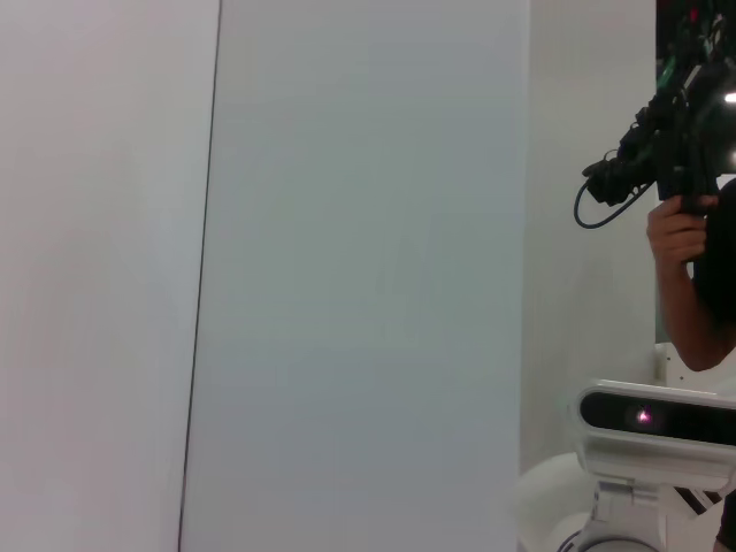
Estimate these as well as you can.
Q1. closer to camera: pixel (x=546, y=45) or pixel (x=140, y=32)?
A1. Comparing pixel (x=546, y=45) with pixel (x=140, y=32), the nearer to the camera is pixel (x=140, y=32).

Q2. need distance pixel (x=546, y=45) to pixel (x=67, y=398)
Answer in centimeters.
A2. The actual distance between pixel (x=546, y=45) and pixel (x=67, y=398) is close to 133.0 cm.

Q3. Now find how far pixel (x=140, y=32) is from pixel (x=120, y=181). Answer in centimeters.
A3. The real-world distance between pixel (x=120, y=181) and pixel (x=140, y=32) is approximately 15.5 cm.

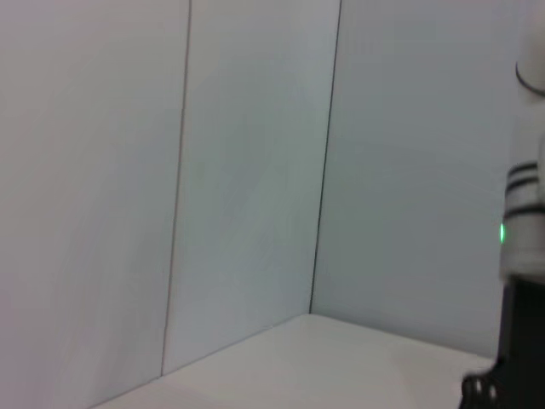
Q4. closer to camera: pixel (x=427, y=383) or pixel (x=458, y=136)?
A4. Comparing pixel (x=427, y=383) with pixel (x=458, y=136), the nearer to the camera is pixel (x=427, y=383).

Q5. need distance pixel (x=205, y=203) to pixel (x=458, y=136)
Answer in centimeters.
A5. The actual distance between pixel (x=205, y=203) and pixel (x=458, y=136) is close to 43.5 cm.

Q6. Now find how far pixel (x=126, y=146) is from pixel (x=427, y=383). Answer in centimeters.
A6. The real-world distance between pixel (x=427, y=383) and pixel (x=126, y=146) is approximately 46.7 cm.

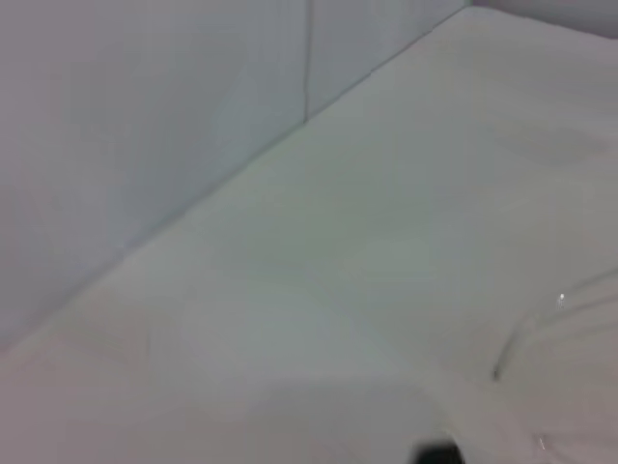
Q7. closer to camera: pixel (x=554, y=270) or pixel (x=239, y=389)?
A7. Comparing pixel (x=554, y=270) with pixel (x=239, y=389), the nearer to the camera is pixel (x=239, y=389).

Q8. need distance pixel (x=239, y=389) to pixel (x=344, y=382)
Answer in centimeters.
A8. The actual distance between pixel (x=239, y=389) and pixel (x=344, y=382) is close to 6.1 cm.

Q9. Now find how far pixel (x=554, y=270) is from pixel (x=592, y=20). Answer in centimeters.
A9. The real-world distance between pixel (x=592, y=20) and pixel (x=554, y=270) is approximately 46.7 cm.

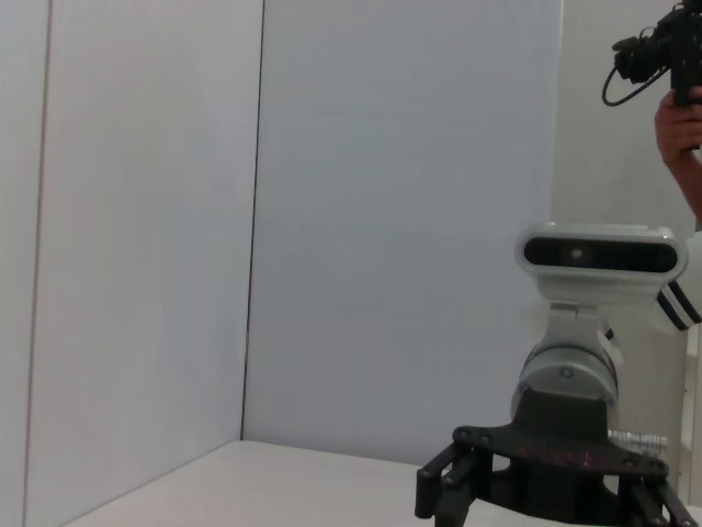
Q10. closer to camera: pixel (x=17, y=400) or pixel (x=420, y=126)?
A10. Comparing pixel (x=17, y=400) with pixel (x=420, y=126), the nearer to the camera is pixel (x=17, y=400).

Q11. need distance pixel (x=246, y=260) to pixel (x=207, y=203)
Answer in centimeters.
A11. The actual distance between pixel (x=246, y=260) and pixel (x=207, y=203) is close to 12.8 cm.

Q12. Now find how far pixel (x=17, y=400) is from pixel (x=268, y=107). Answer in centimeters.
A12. The real-world distance between pixel (x=268, y=107) and pixel (x=17, y=400) is approximately 52.5 cm.

